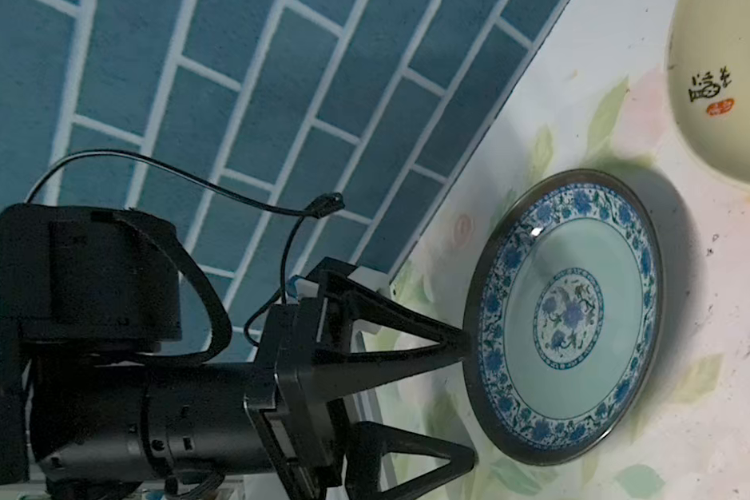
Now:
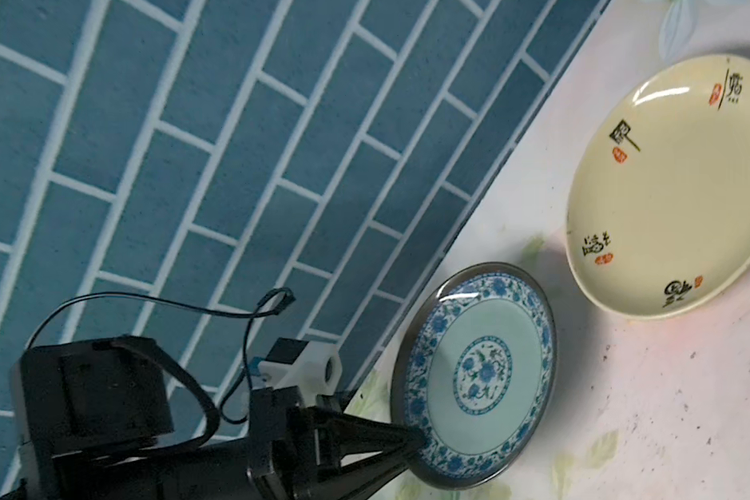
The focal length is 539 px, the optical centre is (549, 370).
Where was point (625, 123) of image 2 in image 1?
out of view
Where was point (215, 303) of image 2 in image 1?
[220, 168]
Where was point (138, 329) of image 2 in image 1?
[133, 196]
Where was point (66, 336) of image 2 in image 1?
[49, 198]
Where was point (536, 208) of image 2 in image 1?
[621, 42]
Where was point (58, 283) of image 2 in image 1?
[27, 127]
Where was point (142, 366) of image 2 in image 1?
moved
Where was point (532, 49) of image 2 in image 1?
out of view
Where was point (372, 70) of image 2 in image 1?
out of view
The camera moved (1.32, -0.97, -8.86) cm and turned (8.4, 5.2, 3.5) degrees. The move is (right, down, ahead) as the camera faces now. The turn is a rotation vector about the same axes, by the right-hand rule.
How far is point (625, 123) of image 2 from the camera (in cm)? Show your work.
In image 1: out of view, so can't triangulate
Estimated depth ≈ 35.6 cm
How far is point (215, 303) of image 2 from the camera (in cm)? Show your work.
In image 1: (220, 168)
Lens distortion: small, but non-square pixels can throw off triangulation
Estimated depth ≈ 47.1 cm
